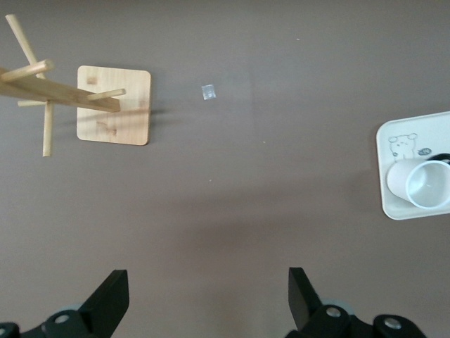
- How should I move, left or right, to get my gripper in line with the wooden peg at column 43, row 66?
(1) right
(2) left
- 2
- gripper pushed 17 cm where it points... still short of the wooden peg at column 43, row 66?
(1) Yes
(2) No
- 2
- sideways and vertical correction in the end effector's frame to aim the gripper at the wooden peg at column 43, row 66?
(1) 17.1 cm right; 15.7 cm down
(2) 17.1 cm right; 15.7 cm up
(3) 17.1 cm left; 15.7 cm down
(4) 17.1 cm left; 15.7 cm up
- 4
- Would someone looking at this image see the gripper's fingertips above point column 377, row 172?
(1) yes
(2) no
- 2
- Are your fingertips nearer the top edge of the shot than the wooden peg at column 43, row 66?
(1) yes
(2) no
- 2
